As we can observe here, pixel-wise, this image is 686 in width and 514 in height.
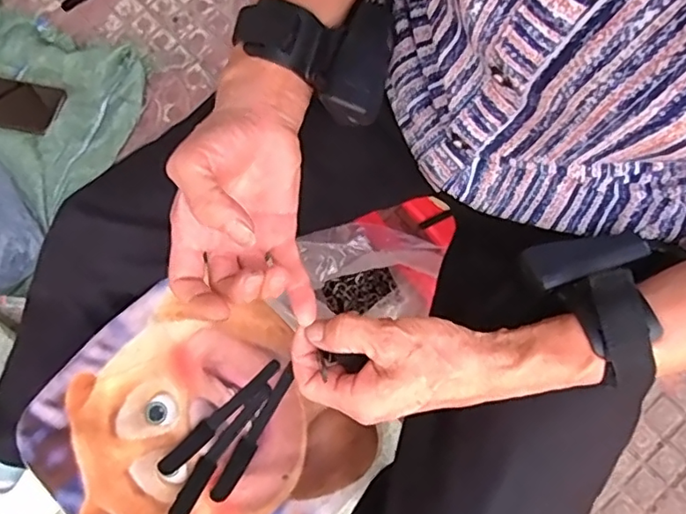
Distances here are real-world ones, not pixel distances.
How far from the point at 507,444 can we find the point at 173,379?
1.054 feet

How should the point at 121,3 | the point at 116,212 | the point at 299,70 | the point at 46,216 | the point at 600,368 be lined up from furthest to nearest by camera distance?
the point at 121,3
the point at 46,216
the point at 116,212
the point at 299,70
the point at 600,368

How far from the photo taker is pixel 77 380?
518 mm

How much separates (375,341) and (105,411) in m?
0.322

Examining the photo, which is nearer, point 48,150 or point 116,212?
point 116,212

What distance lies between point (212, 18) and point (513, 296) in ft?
2.342

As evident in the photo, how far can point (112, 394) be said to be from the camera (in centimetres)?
52.5

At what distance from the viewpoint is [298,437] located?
51.2cm

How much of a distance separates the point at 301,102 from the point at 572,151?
164mm

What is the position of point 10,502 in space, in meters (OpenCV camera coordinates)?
(-0.388, 0.286, 0.673)

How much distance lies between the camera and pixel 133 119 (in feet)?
2.843

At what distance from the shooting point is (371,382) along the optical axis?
32.1 centimetres

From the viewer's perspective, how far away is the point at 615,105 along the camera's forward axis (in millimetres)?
220

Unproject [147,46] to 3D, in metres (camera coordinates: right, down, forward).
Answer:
(-0.303, -0.327, 0.897)

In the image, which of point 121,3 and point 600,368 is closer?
point 600,368

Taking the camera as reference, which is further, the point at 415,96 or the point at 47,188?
the point at 47,188

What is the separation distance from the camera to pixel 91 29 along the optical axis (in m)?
0.904

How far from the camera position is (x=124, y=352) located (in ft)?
1.742

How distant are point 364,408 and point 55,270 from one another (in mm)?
363

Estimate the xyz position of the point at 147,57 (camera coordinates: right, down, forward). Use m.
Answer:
(-0.296, -0.302, 0.873)

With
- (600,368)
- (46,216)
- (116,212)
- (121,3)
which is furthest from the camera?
(121,3)

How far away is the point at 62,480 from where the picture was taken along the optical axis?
1.689 feet

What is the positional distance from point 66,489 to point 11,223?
1.337 ft
